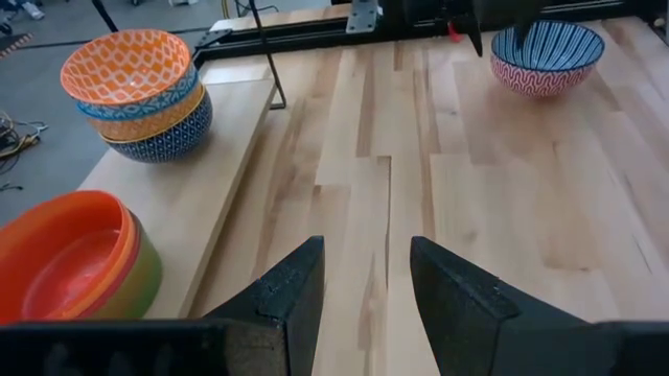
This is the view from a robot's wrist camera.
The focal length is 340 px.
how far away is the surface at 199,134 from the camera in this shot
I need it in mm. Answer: 363
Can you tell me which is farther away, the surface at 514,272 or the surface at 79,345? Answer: surface at 514,272
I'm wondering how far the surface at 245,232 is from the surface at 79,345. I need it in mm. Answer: 339
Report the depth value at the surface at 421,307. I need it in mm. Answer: 94
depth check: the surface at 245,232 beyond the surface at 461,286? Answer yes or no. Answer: Yes
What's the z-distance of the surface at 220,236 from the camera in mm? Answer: 367
